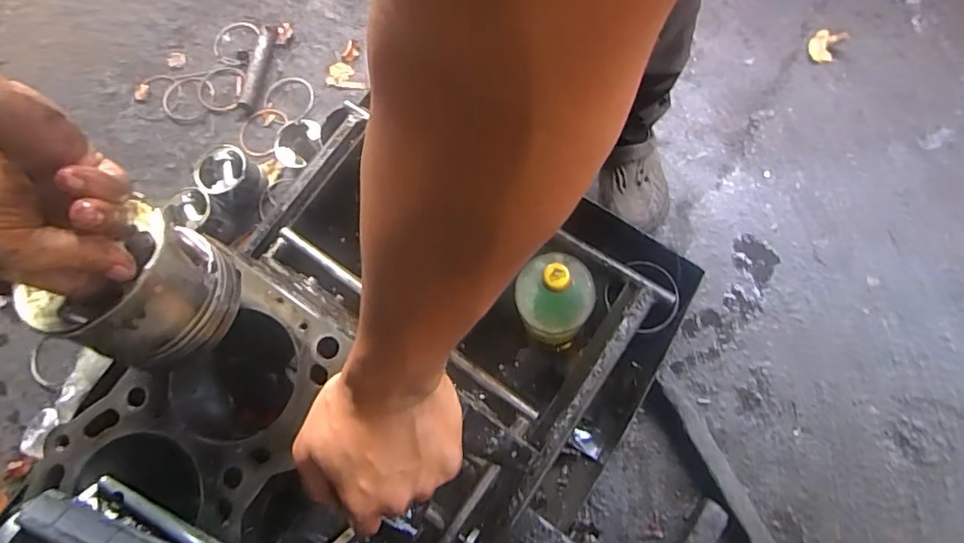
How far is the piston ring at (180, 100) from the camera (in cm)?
110.4
